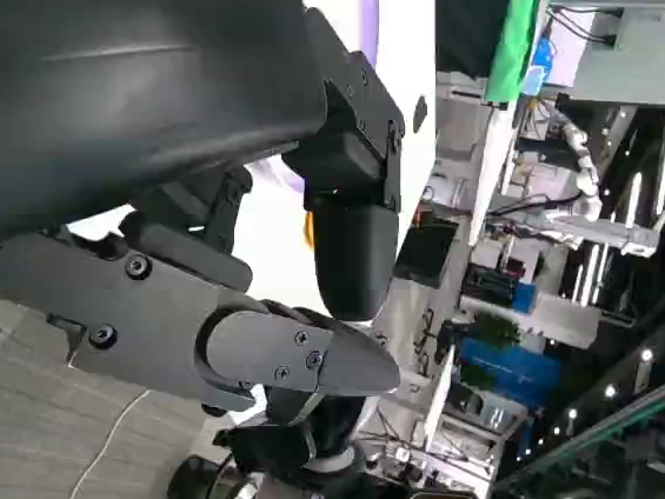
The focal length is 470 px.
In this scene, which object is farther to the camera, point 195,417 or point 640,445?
point 640,445

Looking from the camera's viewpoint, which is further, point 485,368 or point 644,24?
point 485,368

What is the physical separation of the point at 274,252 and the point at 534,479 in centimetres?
561.9

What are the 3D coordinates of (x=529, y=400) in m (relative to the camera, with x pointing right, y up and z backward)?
(2.179, -1.686, -5.092)

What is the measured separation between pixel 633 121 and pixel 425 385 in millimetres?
3617

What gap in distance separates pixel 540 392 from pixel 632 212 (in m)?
2.130

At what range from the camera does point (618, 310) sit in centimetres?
474.7

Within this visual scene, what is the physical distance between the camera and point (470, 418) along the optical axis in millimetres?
5219

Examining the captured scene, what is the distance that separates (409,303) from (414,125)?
3.343m

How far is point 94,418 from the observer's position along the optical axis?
1259 millimetres

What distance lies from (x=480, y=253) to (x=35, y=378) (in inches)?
193.50

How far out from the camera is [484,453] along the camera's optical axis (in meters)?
5.145

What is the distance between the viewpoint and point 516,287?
16.933 feet

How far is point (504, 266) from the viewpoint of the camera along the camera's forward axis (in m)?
5.191

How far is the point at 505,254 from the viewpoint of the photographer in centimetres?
520.0

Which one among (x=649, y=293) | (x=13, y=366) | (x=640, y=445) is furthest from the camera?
(x=649, y=293)

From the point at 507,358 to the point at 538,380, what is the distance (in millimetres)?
392

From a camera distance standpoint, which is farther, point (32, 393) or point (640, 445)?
point (640, 445)

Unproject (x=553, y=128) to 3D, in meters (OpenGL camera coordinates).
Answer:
(1.169, 0.641, -2.437)

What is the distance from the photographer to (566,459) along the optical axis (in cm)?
461.8

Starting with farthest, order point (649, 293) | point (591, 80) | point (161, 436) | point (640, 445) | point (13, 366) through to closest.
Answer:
point (649, 293), point (640, 445), point (161, 436), point (591, 80), point (13, 366)

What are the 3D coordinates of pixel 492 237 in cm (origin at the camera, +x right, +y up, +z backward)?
(183.7, 14.2, -532.2)

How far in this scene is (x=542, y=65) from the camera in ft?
4.295
